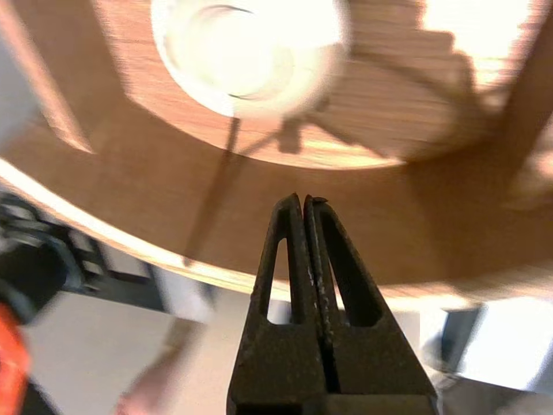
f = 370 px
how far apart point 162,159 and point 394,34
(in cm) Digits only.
17.3
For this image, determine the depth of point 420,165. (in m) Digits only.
0.257
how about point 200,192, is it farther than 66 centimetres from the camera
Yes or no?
no
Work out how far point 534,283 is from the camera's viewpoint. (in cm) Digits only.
17.0
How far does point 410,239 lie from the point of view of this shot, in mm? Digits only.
219
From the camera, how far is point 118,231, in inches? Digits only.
9.1
